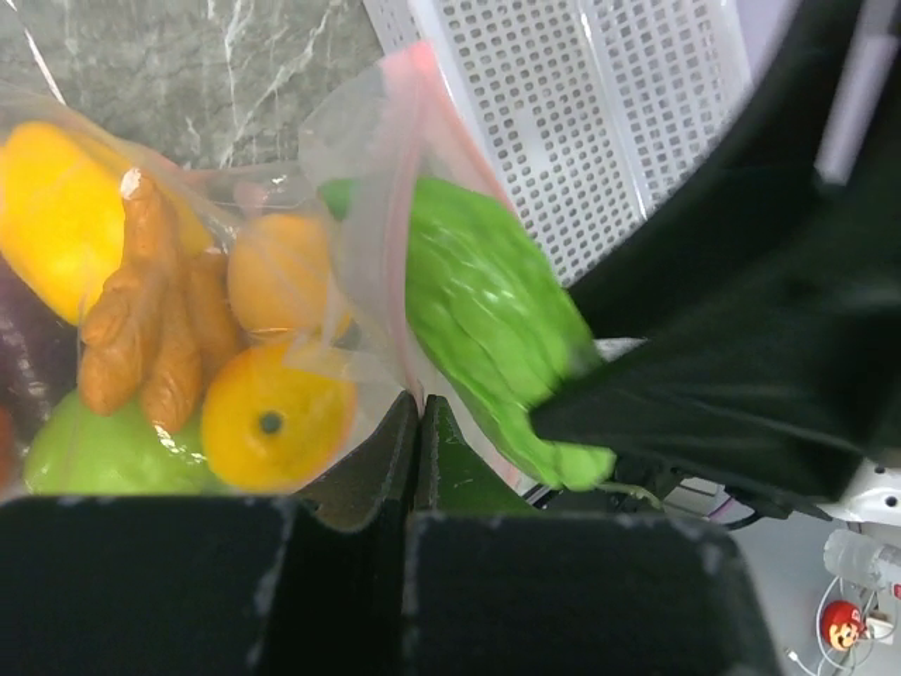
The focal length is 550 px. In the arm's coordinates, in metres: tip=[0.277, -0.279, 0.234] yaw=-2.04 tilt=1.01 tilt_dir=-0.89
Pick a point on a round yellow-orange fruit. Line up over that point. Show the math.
Round yellow-orange fruit: at (276, 421)
Going straight down, the gripper lands at: (310, 384)
Gap right in the image: about -0.014 m
Gap up in the image: about -0.015 m
Image right, in the arm's axes = (cos(yaw), sin(yaw)) = (cos(-2.04), sin(-2.04)) = (-0.452, -0.892)
Image up, in the arm's axes = (-sin(yaw), cos(yaw)) = (0.892, -0.452)
Move = gap right * image right + gap up * image up = -0.014 * (-0.452, -0.892) + (-0.015) * (0.892, -0.452) = (-0.007, 0.019) m
Goal = tip + move = (0.277, -0.279) + (-0.007, 0.019) = (0.270, -0.260) m
Distance to move = sqrt((-0.007)^2 + 0.019^2) = 0.02025 m
Lined up before moving (within 0.02 m)? 0.02025 >= 0.02, so no
